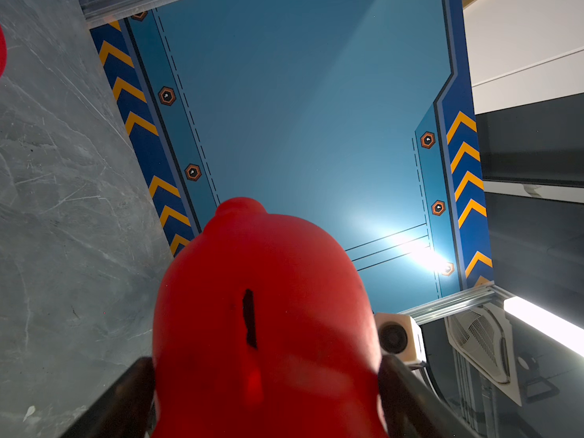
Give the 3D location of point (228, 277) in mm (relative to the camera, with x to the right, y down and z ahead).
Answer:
(-23, 19, 91)

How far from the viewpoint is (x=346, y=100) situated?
2.507 ft

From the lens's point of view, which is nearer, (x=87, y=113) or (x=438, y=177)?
(x=87, y=113)

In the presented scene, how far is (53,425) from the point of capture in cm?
25.0

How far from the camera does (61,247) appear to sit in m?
0.32

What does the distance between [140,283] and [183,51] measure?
558 mm

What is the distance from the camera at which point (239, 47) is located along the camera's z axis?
69.2cm

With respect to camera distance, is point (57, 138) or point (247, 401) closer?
point (247, 401)

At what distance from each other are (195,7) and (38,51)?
41.0 centimetres

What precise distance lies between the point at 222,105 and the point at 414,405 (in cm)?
75.4

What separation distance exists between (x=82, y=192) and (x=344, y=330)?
467 mm

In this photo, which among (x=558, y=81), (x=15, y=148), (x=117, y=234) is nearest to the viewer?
(x=15, y=148)

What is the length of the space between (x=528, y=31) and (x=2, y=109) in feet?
8.41

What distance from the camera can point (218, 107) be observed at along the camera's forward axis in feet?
2.33

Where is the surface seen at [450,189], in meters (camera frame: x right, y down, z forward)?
(0.488, -0.084, 0.876)

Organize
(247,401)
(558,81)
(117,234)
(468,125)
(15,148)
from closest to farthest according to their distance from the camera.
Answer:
(247,401) → (15,148) → (117,234) → (468,125) → (558,81)

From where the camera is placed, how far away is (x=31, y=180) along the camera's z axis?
0.996 ft

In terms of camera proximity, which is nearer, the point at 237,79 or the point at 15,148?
the point at 15,148

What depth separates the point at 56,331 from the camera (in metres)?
0.28

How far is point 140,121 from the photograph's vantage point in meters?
0.68

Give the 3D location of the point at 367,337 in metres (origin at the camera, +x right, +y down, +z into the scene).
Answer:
(0.026, 0.039, 0.097)

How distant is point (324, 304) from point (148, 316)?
1.659ft

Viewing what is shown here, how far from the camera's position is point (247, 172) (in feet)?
2.49
